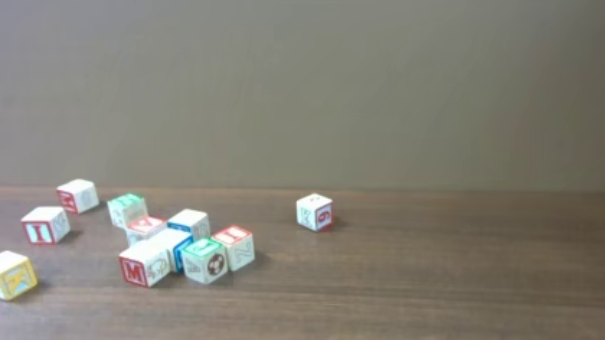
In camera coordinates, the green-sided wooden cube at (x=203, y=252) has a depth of 42.9 centimetres.
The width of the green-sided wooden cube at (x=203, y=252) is 3.9 centimetres.
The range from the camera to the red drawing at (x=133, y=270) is 42.8 centimetres.
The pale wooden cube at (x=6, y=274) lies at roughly 40.7 centimetres from the camera.
